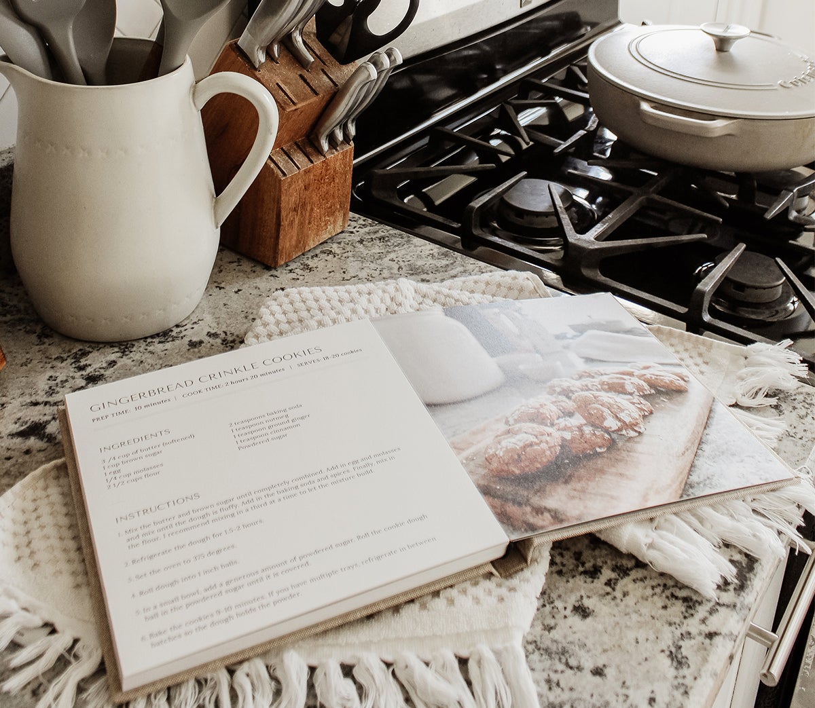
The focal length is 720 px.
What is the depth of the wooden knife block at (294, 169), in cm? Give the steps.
Edges: (281, 46), (278, 267)
Actual size: about 19.9 cm
Apparent size = sqrt((281 - 278)^2 + (267 - 46)^2) = 221 px
Depth = focal length * actual size / apparent size = 720 * 19.9 / 221 = 64.8 cm
